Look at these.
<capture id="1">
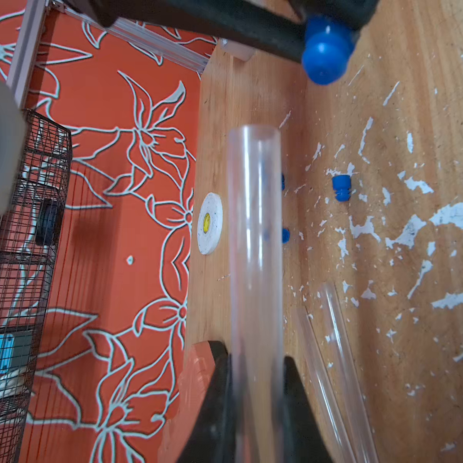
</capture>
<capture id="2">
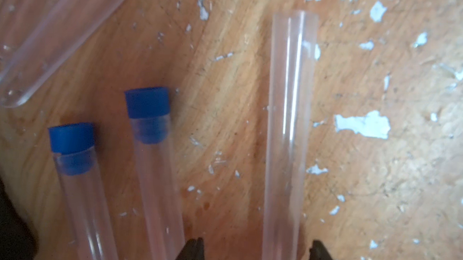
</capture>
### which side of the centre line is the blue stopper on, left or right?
left

